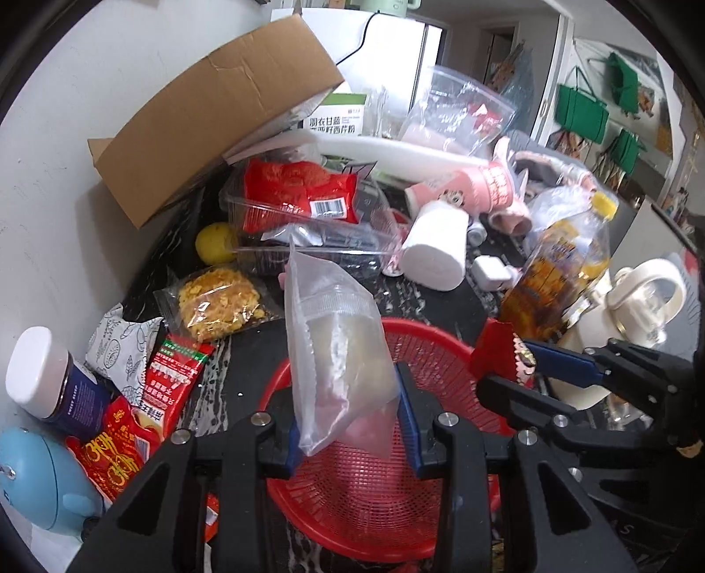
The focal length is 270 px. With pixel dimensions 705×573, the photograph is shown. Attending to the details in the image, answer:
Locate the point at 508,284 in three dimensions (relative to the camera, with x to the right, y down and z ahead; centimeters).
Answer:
(22.3, -2.0, 33.8)

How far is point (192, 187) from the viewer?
0.26 metres

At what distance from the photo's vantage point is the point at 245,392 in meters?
0.21

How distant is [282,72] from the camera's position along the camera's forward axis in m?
0.16

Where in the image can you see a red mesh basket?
(353, 498)

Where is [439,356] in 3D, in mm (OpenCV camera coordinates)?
(75, 49, 215)

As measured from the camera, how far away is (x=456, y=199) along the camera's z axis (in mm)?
380

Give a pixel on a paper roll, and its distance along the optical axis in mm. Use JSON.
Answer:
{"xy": [436, 251], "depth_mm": 294}

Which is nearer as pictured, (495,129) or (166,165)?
(166,165)

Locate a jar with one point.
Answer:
(49, 379)

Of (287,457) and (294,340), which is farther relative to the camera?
(294,340)

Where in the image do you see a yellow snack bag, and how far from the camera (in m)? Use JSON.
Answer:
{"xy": [216, 304], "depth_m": 0.241}

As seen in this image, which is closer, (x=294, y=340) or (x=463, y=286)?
(x=294, y=340)

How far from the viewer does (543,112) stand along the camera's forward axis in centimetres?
111.2

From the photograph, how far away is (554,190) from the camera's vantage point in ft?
1.31

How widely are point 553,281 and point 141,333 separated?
40.4 centimetres

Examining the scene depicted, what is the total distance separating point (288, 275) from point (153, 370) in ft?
0.66

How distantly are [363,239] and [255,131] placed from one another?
0.17 m

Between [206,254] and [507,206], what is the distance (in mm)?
460

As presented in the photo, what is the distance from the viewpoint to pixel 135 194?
0.562ft

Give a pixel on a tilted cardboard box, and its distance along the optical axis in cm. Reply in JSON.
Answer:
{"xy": [207, 106], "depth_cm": 15.5}

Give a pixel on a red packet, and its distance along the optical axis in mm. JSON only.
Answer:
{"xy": [300, 194], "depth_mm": 300}

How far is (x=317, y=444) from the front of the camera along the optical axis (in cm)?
7.1
